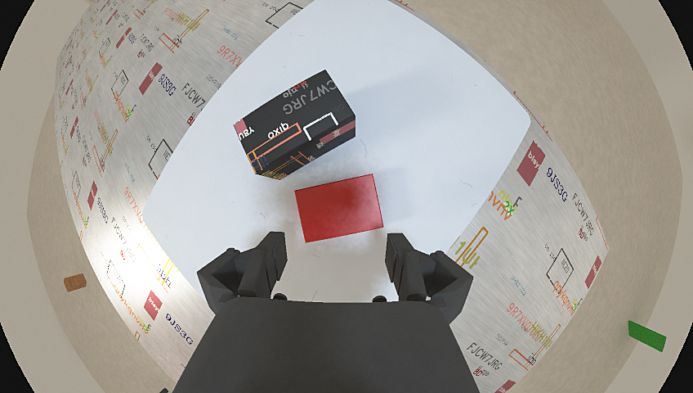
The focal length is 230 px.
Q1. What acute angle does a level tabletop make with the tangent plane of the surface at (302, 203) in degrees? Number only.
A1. 1

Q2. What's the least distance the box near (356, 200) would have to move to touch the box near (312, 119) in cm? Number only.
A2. 1.8

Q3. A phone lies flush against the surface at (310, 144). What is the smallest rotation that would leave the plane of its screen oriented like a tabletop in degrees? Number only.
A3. 89

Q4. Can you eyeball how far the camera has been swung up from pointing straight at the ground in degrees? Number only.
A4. 2

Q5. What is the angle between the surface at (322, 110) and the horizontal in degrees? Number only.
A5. 0

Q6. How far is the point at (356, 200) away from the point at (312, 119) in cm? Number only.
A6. 7.4

